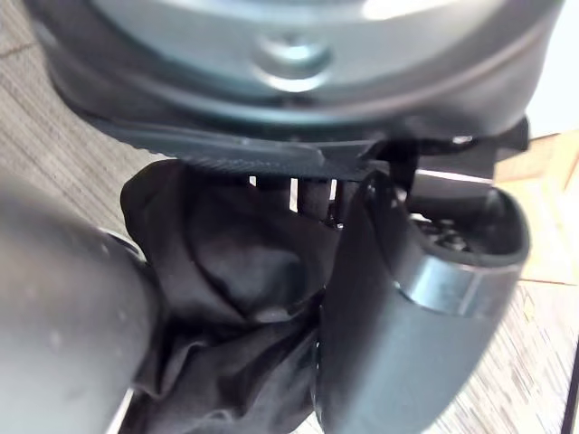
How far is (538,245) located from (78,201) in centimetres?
111.1

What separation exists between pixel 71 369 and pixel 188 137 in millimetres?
63

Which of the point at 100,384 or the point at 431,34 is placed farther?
the point at 100,384

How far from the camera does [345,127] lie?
2.07 inches

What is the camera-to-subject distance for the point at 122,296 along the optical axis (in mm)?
78

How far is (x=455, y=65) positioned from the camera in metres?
0.043

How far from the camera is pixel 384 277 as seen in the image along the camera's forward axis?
5.1 cm

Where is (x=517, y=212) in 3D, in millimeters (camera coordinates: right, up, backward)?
(44, 4, -55)

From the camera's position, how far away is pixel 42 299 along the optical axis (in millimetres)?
61

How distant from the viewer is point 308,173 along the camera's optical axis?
69 mm

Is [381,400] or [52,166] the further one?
[52,166]

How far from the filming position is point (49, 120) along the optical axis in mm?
483

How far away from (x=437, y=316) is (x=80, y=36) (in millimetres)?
77

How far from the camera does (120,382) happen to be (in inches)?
3.10

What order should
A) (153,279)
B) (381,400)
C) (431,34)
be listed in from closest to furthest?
(431,34)
(381,400)
(153,279)

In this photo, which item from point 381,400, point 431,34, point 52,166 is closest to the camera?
point 431,34

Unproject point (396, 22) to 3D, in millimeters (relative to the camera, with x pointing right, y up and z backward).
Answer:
(14, 32, -41)

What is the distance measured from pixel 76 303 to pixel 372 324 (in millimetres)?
72

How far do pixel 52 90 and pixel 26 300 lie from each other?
25.13 inches

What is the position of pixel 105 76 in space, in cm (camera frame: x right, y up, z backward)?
(-3.5, 2.8, -4.8)

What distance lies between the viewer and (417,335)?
2.05 inches

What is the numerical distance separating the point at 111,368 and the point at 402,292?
3.17 inches

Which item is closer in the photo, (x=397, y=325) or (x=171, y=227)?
(x=397, y=325)
